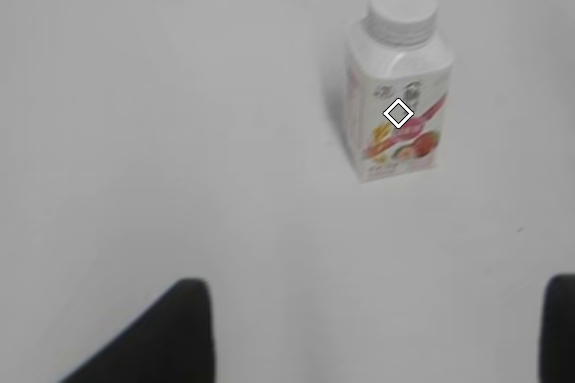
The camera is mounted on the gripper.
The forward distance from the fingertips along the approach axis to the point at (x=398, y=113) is 24.4 cm.
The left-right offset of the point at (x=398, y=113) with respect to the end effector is 1.5 cm right.
